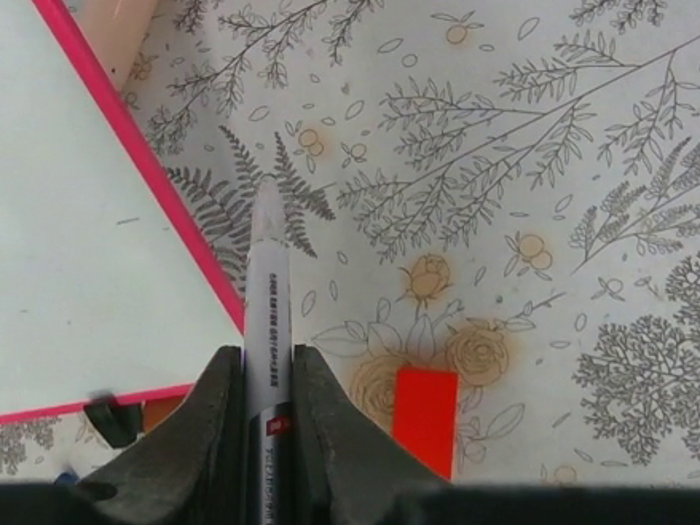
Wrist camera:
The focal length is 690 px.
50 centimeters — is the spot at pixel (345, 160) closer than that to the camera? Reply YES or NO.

YES

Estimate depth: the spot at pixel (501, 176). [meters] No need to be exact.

0.31

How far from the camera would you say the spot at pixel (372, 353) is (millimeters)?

314

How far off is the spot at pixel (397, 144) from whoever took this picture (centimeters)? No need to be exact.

31

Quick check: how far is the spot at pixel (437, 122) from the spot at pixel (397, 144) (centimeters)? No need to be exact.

2

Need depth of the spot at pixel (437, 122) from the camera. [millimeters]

310

